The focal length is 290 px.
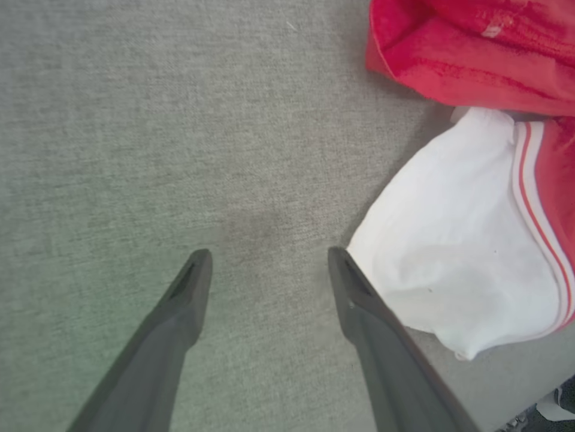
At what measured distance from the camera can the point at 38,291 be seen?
0.095 metres

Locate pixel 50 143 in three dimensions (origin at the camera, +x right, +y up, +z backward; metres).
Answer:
(-0.081, 0.025, -0.095)

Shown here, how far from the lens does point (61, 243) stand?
0.097m

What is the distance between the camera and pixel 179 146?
0.359 ft

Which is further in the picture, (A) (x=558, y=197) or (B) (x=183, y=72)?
(A) (x=558, y=197)

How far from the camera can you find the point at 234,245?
0.389 feet

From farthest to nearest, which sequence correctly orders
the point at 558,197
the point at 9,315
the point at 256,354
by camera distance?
the point at 558,197, the point at 256,354, the point at 9,315

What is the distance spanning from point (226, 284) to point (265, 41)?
0.335ft

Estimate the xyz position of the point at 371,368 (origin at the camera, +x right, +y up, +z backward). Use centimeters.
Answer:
(1.9, -3.5, -6.9)

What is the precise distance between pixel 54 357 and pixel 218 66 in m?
0.123

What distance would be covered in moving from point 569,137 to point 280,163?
17.1 cm

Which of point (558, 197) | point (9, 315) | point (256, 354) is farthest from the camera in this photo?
point (558, 197)

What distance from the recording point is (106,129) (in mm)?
101

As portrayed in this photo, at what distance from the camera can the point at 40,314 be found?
9.6 centimetres

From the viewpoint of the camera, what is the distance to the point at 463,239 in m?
0.151

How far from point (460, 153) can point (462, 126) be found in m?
0.013

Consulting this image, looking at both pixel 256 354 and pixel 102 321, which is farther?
pixel 256 354

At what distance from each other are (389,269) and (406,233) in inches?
0.76

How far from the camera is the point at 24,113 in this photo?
0.302ft

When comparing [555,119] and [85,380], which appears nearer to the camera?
[85,380]

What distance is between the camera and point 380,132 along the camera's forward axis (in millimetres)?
142

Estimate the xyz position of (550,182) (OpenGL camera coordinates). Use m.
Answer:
(0.147, 0.019, -0.166)

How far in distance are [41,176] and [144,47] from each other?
0.194 ft
